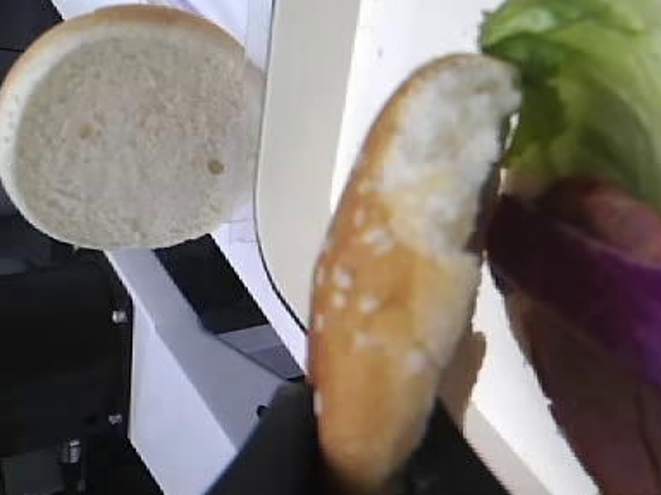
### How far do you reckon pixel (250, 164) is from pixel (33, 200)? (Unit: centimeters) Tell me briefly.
Approximately 7.6 centimetres.

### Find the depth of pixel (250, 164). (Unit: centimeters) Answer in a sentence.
I'd say 31.3 centimetres.

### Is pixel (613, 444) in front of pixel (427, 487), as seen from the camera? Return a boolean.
false

